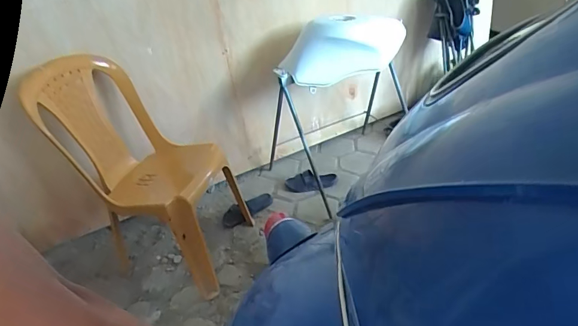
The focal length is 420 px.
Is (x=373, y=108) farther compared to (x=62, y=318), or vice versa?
(x=373, y=108)

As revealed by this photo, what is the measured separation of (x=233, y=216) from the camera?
196.7 centimetres

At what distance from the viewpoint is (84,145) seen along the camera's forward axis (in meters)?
1.604

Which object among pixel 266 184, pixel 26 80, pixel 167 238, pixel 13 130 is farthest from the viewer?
pixel 266 184

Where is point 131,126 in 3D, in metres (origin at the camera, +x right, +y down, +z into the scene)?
(-0.671, -0.154, 1.799)

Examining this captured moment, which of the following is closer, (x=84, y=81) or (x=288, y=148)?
(x=84, y=81)

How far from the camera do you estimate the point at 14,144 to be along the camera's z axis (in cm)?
133.8

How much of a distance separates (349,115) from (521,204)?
2015 millimetres

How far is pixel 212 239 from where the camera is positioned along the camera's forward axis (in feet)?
6.254

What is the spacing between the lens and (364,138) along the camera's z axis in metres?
2.363

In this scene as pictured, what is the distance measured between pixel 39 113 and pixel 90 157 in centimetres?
23.4

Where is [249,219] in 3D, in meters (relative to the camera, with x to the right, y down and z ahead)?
(-0.177, 0.253, 1.912)

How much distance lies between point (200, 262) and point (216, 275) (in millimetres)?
105

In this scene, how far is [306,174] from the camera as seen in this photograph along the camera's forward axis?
203.0 cm

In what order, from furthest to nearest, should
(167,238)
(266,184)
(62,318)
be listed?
(266,184) → (167,238) → (62,318)

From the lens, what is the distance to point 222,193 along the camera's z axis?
217.3cm

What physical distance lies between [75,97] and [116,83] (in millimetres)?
186

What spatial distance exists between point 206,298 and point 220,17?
1.262m

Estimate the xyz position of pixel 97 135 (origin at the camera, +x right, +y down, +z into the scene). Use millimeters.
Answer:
(-740, -108, 1636)

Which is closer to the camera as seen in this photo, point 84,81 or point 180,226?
point 180,226

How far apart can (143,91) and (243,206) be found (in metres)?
0.711

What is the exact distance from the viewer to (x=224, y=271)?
1680 millimetres

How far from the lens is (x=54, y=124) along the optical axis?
1546 millimetres
